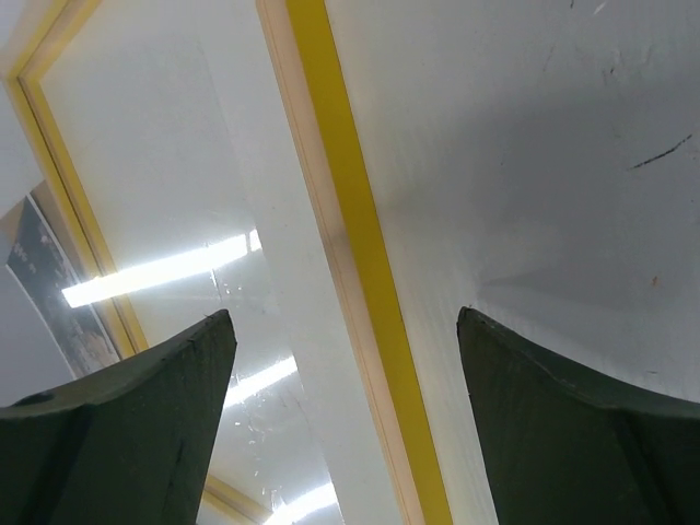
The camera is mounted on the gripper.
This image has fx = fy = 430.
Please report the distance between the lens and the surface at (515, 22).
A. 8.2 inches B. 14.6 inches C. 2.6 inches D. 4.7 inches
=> D.
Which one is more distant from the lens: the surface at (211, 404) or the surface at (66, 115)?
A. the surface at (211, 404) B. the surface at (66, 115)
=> B.
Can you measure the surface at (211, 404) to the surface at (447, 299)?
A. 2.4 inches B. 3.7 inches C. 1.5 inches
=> B.
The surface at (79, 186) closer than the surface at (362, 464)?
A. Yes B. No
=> B.
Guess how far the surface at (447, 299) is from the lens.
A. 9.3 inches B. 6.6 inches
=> B.
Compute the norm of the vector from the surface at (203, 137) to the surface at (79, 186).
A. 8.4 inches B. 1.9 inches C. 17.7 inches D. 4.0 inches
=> A.
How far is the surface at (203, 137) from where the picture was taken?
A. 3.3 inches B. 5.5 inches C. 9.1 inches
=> C.
